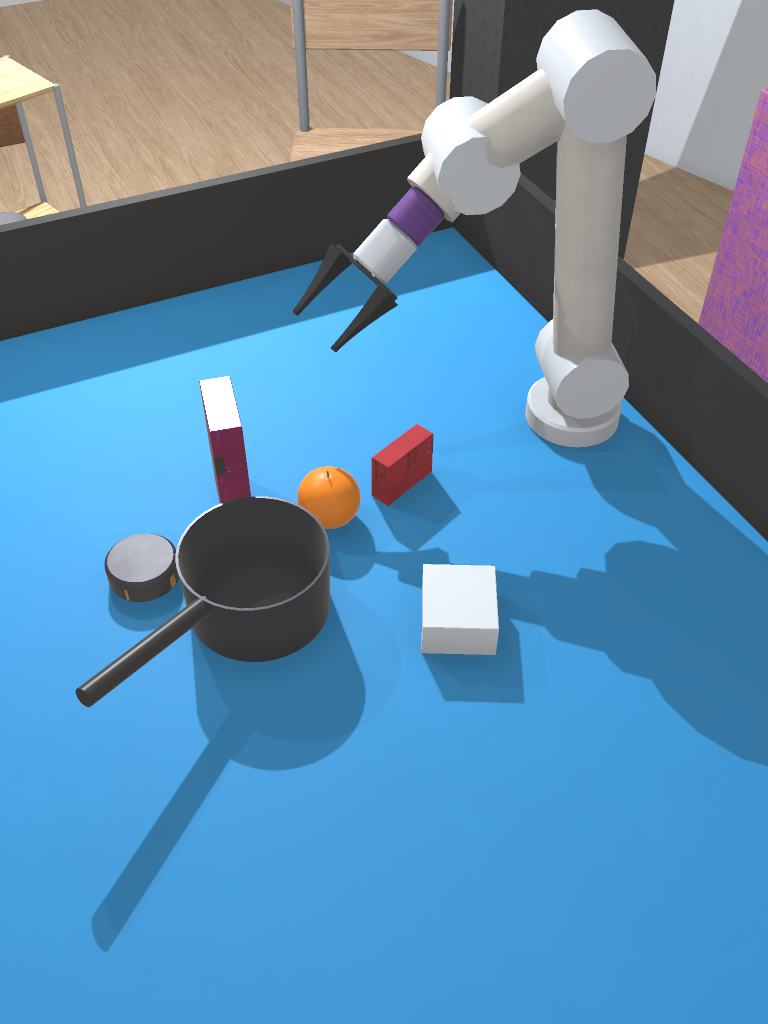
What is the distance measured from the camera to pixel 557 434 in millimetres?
1372

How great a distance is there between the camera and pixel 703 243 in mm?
3320

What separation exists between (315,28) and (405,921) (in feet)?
7.882

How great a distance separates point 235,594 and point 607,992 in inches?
22.86

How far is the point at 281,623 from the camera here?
109.5cm

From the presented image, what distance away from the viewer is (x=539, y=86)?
3.565 ft

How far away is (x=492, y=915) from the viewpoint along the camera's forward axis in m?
0.937

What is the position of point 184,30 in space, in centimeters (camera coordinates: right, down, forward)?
(-89.6, -216.1, 456.0)

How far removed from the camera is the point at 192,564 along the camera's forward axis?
1178mm

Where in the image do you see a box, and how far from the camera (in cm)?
(459,609), 112.7 cm

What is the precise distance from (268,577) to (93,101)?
11.366 feet

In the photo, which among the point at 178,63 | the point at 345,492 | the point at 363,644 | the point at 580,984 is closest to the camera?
the point at 580,984

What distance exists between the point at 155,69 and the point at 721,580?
12.662 feet

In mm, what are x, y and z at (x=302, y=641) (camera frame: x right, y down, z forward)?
(-92, 145, 1141)

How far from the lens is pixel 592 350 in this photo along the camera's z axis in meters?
1.297

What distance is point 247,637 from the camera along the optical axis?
1.101 m

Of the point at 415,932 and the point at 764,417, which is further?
the point at 764,417

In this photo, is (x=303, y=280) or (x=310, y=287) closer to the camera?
(x=310, y=287)
